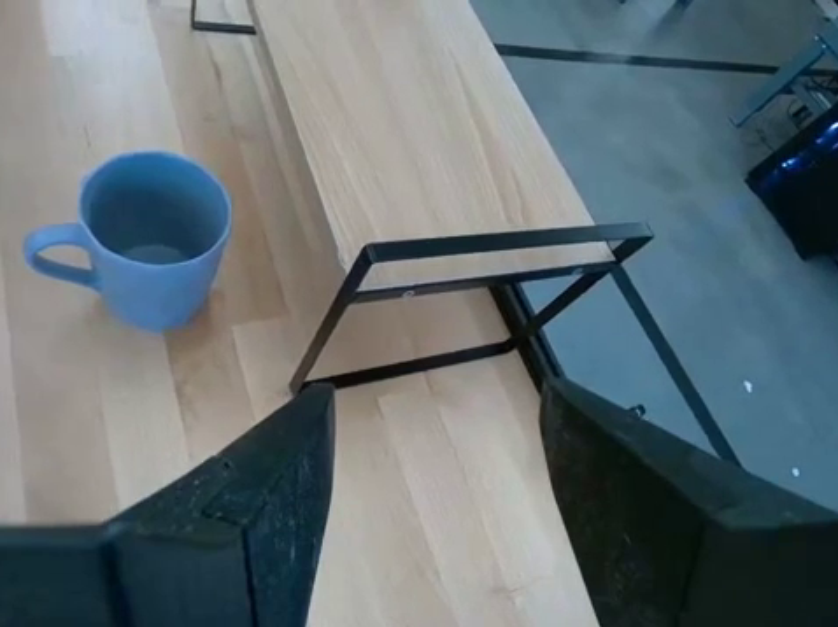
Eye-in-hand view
Mirror this picture across its vertical midline: is the mug located at (149,230) now right or left of centre?
right
Does the right side of the frame lie nearer to the handle located at (53,235) than the left side does?
no
